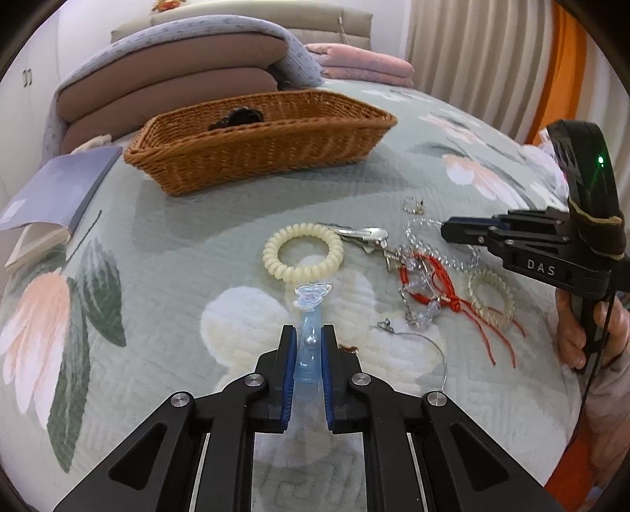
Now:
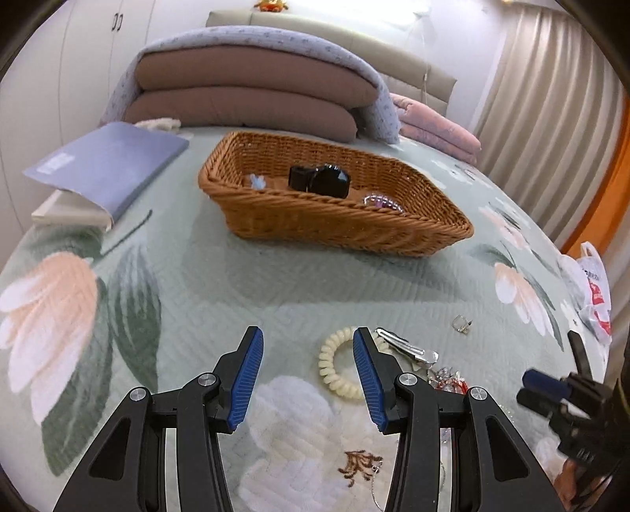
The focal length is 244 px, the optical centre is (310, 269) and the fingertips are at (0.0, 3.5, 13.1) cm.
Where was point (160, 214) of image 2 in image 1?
[108, 209]
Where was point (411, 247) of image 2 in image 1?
[339, 152]
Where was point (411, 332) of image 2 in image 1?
[355, 220]
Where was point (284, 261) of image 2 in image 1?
[217, 199]
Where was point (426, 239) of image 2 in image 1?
[349, 139]
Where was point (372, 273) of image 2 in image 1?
[304, 184]
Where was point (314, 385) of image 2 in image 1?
[262, 289]
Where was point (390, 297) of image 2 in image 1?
[327, 198]
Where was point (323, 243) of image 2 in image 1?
[251, 174]
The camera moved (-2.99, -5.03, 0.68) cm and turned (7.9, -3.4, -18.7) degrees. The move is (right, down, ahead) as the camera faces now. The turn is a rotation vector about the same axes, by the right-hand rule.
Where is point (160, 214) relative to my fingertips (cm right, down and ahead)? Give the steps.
In image 1: (108, 209)
Lens distortion: too large to triangulate
Depth ~ 22.2 cm
Right of the camera ~ -16.2 cm
Down from the camera ~ -6.0 cm
From the fingertips = (right, down, depth) - fingertips = (-16.2, -6.0, 22.2) - (0.0, 3.5, 13.1) = (-16.2, -9.5, 9.1) cm
Between the fingers? no
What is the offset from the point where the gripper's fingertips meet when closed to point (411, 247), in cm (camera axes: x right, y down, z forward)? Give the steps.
In image 1: (339, 152)
Lens distortion: too large to triangulate
Depth ~ 24.6 cm
Right of the camera ~ 10.9 cm
Down from the camera ~ -2.4 cm
From the fingertips = (right, down, depth) - fingertips = (10.9, -2.4, 24.6) - (0.0, 3.5, 13.1) = (10.9, -5.9, 11.5) cm
Between the fingers? no
